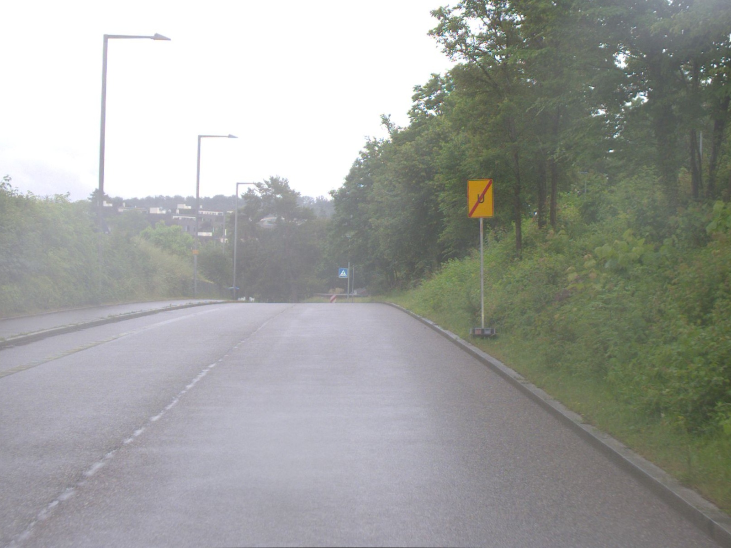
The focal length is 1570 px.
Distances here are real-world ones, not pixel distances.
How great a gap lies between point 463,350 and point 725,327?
413 inches

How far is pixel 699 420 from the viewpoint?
11.6m

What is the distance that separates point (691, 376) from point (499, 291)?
16.4m

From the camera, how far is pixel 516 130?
34506mm

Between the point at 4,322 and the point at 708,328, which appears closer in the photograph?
the point at 708,328

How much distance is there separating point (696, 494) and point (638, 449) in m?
1.88

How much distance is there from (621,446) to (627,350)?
3999 mm

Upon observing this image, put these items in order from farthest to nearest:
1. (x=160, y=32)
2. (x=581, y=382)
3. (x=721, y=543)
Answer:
(x=160, y=32)
(x=581, y=382)
(x=721, y=543)

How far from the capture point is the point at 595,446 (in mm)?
12104

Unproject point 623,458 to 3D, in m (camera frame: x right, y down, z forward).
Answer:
(1.86, 1.33, 11.37)

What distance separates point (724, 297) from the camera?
15.0m

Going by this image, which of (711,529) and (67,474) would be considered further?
(67,474)

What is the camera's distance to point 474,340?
25.9m

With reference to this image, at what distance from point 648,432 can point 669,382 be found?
134 cm

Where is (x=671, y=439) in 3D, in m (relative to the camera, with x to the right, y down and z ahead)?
(2.20, 1.18, 11.31)

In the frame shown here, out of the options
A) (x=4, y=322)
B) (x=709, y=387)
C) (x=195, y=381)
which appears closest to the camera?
(x=709, y=387)

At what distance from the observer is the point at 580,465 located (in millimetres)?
11209

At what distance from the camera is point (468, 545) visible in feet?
26.2

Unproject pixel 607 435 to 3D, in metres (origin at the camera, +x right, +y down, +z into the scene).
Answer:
(1.87, 1.24, 12.10)

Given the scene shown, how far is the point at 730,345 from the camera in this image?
12.1 m

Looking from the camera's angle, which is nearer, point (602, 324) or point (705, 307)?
point (705, 307)

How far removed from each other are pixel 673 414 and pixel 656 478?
234 cm

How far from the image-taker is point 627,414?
1279 cm
